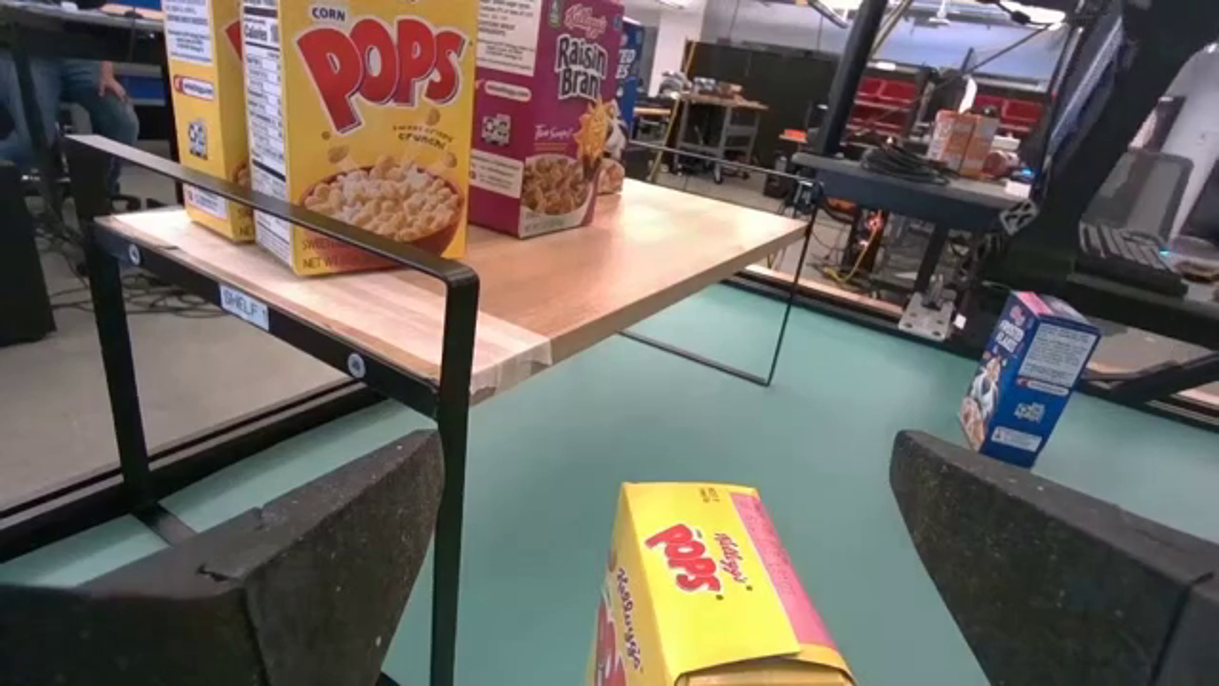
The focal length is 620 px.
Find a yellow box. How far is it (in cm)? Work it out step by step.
Position in the image: (357, 63)
Edges: (250, 128), (471, 128)
Size in pixels = 471 - 250 = 221 px
True size: about 7.8 cm
Depth = focal length * true size / size in pixels = 620 * 7.8 / 221 = 21.9 cm
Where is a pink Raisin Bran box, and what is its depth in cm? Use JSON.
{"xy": [547, 39], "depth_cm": 28.5}
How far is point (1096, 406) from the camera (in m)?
0.62
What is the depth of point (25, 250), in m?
2.18
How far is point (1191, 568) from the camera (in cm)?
6.0
